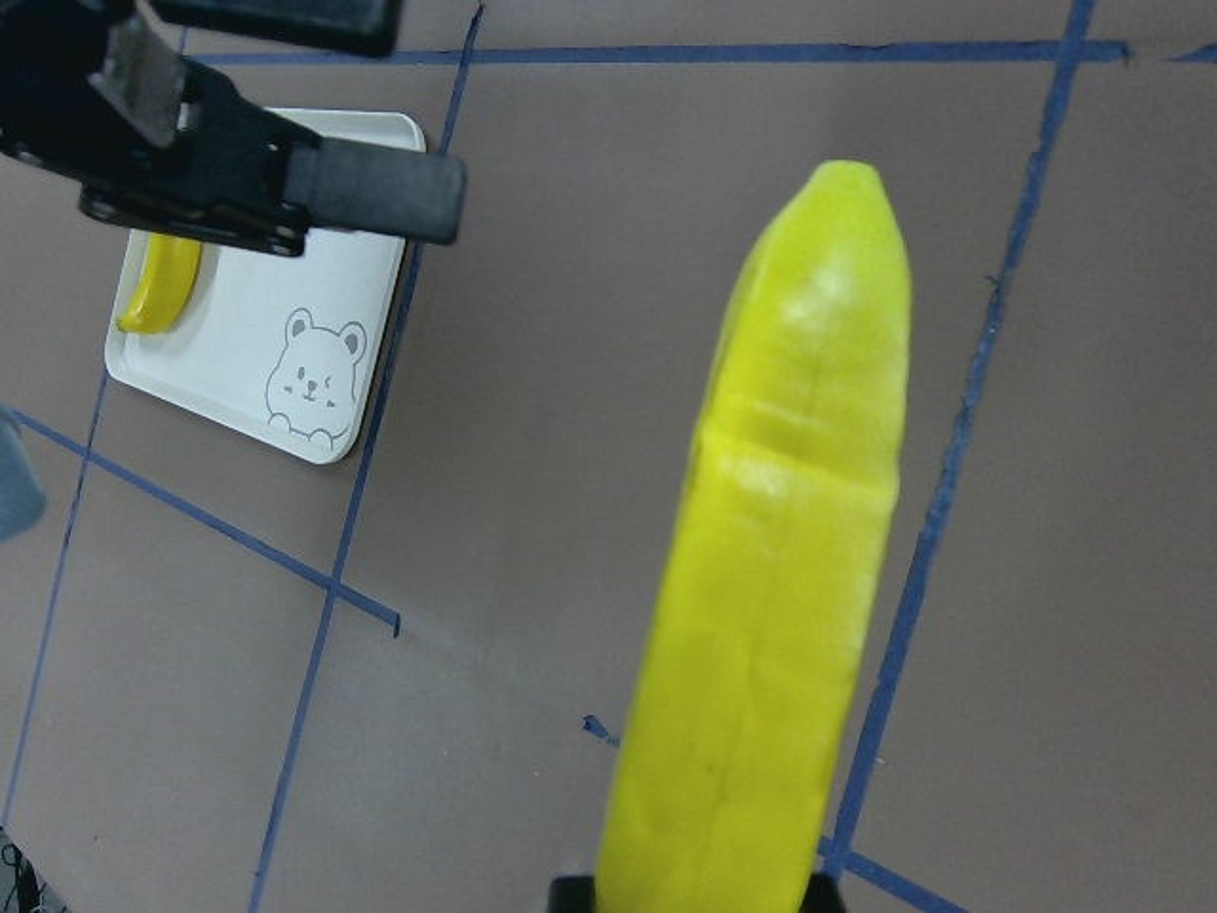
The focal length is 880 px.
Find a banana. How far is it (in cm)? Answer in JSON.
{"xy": [774, 560], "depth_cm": 14.5}
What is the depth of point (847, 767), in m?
0.429
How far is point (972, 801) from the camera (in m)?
0.397
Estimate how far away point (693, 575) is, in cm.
15.0
